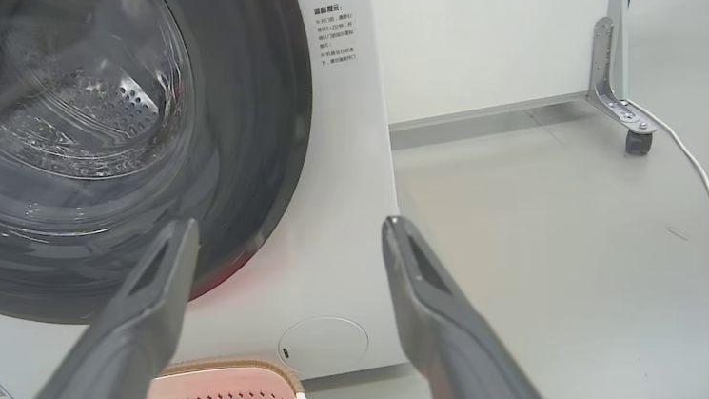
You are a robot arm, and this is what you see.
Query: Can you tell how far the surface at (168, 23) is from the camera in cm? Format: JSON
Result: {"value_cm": 37.7}
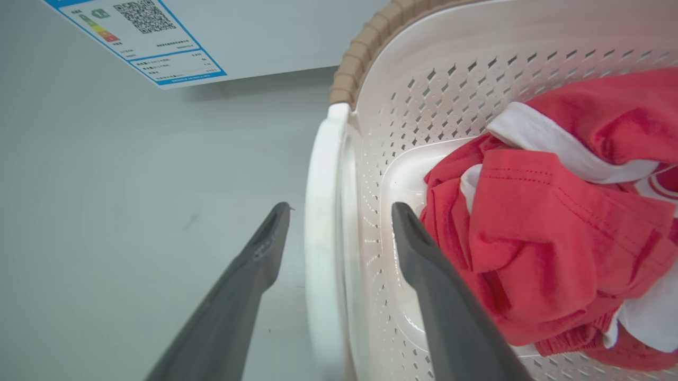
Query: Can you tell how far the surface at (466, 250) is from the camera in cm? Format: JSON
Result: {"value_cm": 15.4}
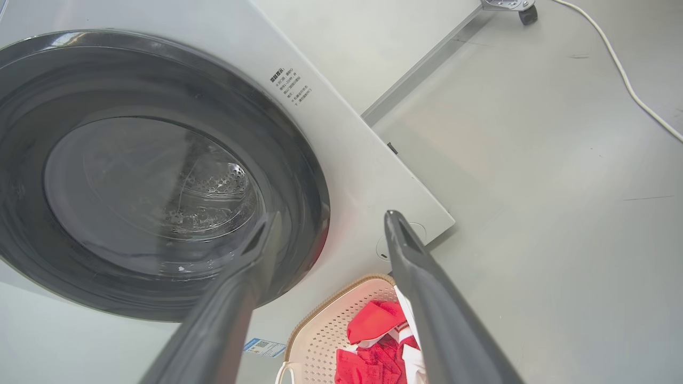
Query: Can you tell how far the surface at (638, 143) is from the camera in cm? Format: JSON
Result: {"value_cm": 41.3}
